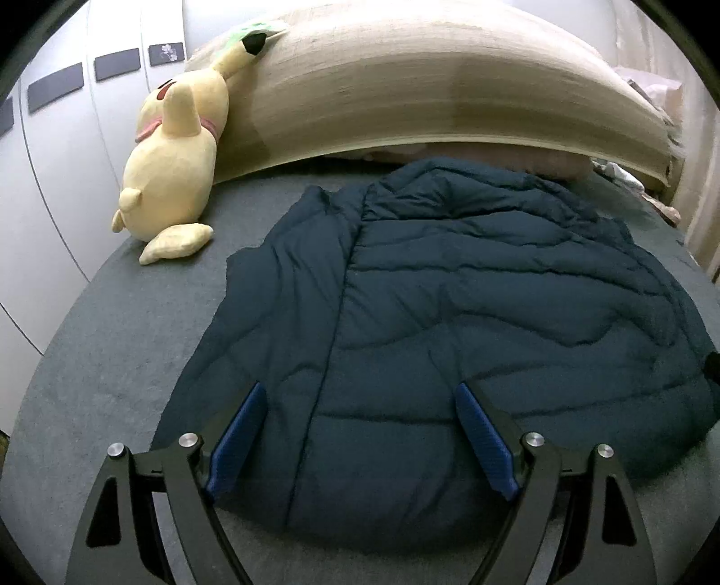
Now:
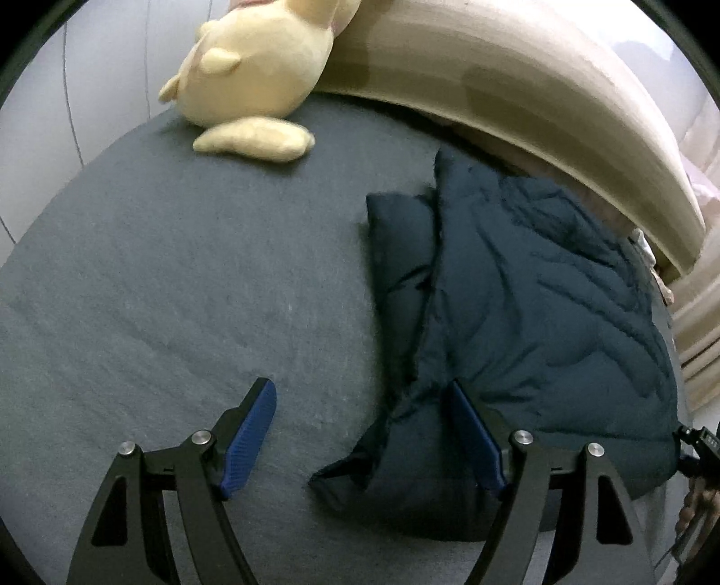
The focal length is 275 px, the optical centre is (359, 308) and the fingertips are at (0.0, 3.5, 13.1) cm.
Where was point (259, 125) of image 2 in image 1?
[167, 234]
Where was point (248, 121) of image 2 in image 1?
[163, 233]
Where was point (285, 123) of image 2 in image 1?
[184, 226]
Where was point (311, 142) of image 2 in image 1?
[207, 232]
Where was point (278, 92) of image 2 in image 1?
[177, 203]
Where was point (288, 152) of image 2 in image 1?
[186, 249]
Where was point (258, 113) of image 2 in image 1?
[171, 223]
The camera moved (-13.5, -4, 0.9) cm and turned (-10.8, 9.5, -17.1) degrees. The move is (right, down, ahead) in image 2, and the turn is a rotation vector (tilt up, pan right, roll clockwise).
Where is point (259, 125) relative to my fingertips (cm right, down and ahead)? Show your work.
Match in image 1: (167, 234)
Lens distortion: too large to triangulate
Estimated depth ≈ 18.6 cm
Right of the camera ≈ -8.6 cm
Down from the camera ≈ -15.7 cm
From the fingertips = (right, down, depth) − fingertips = (-8.6, -15.7, 18.6) − (0.0, 3.5, 13.1) = (-8.6, -19.2, 5.5) cm
Is that point where the fingertips would close? no
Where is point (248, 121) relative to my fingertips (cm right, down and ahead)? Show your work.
Match in image 1: (163, 233)
Lens distortion: too large to triangulate
Estimated depth ≈ 18.9 cm
Right of the camera ≈ -9.9 cm
Down from the camera ≈ -16.8 cm
From the fingertips = (right, down, depth) − fingertips = (-9.9, -16.8, 18.9) − (0.0, 3.5, 13.1) = (-9.9, -20.3, 5.8) cm
Is that point where the fingertips would close? no
